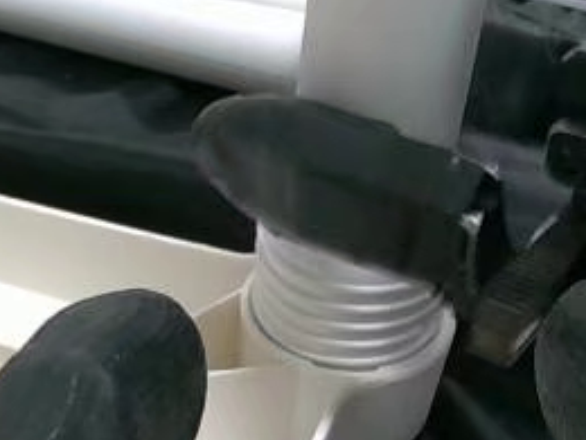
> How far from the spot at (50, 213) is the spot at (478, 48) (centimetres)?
Straight line: 11.8 cm.
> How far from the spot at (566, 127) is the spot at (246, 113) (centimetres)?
Straight line: 5.6 cm.
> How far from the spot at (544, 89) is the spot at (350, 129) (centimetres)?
Straight line: 3.5 cm.
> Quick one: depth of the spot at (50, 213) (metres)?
Close to 0.232 m.
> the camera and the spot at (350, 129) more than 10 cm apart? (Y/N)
Y
